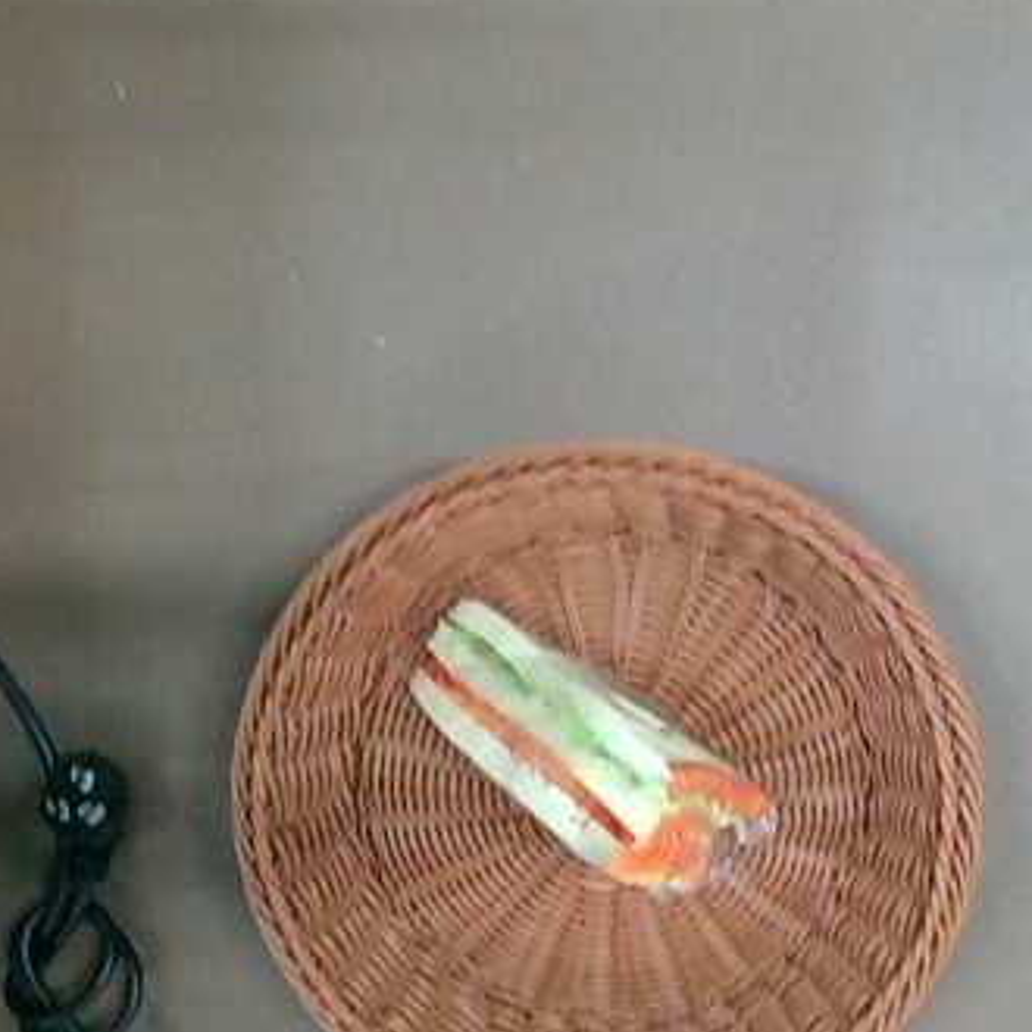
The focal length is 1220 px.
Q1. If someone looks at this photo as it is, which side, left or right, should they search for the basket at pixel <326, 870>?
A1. Left.

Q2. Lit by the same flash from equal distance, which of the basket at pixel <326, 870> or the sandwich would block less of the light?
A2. The sandwich.

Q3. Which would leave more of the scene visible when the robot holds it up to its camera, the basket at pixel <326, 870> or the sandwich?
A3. The sandwich.

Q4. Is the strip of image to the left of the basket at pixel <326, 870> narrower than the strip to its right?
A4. Yes.

